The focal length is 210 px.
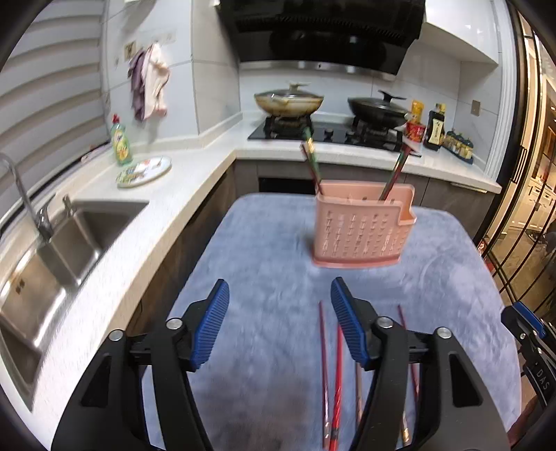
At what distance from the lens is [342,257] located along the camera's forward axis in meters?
0.38

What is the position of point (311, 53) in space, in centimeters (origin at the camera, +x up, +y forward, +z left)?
(89.5, 84.2, -16.9)

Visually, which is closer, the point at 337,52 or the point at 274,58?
the point at 337,52

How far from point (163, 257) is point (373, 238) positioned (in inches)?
15.26

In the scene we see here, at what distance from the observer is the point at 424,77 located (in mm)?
851

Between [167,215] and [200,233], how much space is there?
0.488ft

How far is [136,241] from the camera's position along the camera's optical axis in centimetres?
34.5

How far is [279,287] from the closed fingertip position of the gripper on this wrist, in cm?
23.8

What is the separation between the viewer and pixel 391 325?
0.224 ft

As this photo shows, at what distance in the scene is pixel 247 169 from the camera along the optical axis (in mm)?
796

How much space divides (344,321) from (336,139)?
0.86 metres

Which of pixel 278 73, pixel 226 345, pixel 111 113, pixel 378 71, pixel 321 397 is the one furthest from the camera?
pixel 278 73

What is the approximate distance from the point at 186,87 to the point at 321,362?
0.87 m

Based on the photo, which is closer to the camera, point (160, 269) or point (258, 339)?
point (258, 339)

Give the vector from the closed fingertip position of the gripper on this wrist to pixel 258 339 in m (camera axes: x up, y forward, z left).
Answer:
(-0.134, 0.151, 0.029)

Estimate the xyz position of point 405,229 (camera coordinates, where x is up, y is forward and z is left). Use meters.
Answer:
(-0.008, 0.333, -0.224)

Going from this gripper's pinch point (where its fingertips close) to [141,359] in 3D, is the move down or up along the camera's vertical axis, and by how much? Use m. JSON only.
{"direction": "down", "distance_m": 0.018}

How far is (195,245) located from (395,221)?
1.530ft

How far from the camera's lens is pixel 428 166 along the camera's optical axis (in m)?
0.68

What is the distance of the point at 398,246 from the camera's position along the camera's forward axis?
0.36m

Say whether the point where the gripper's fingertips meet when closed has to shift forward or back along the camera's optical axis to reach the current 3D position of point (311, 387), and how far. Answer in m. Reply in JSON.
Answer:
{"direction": "forward", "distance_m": 0.090}

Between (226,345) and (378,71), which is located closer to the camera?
(226,345)

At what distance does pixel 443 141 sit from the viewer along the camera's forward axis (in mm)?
999

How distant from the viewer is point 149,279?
32.1 centimetres

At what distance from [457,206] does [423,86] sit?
78.9 centimetres

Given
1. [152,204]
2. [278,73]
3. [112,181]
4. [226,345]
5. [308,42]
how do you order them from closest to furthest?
[226,345]
[152,204]
[112,181]
[308,42]
[278,73]

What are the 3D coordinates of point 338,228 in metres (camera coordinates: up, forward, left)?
(-0.006, 0.339, -0.097)
